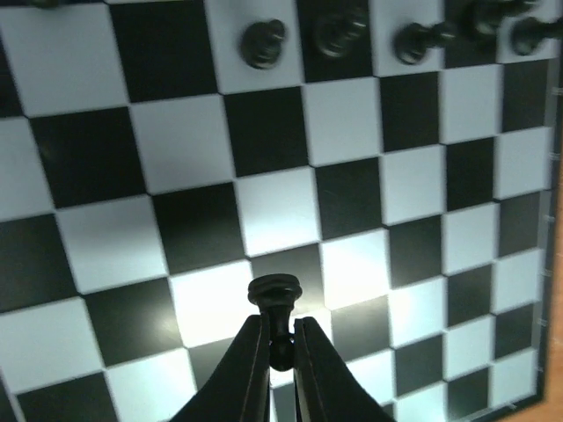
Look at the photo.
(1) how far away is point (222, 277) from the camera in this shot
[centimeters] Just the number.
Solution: 13.9
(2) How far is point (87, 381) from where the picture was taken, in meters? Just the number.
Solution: 0.133
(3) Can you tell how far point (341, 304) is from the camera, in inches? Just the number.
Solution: 6.2
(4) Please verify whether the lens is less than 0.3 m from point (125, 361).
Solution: Yep.
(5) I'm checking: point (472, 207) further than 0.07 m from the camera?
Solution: Yep.
